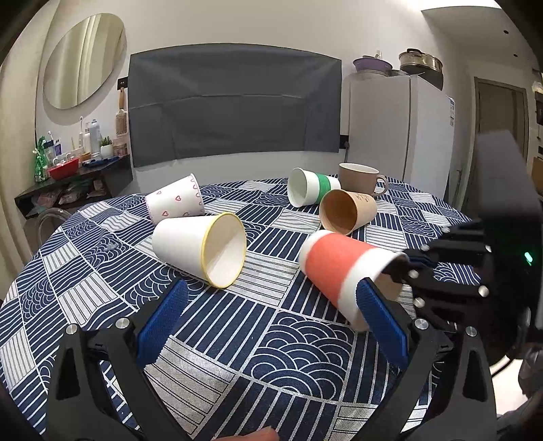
> Check the photo: how much farther is the beige mug located at (359, 179) than the green-banded cup located at (311, 187), in centimeters? Number only.
6.5
> Find the distance between the blue patterned cloth located at (237, 339) and the camera. [centimeters] Number only.
14.9
> Tell me the depth offset from the heart-print cup located at (174, 203) to the fridge located at (407, 135). [centimeters] Number only.
44.7
> What is the distance between the camera and the spot at pixel (167, 220), in centimeters? Number only.
21.7
> Compute the depth of the brown paper cup located at (347, 211) in camera coordinates. [centimeters] Number only.
32.6
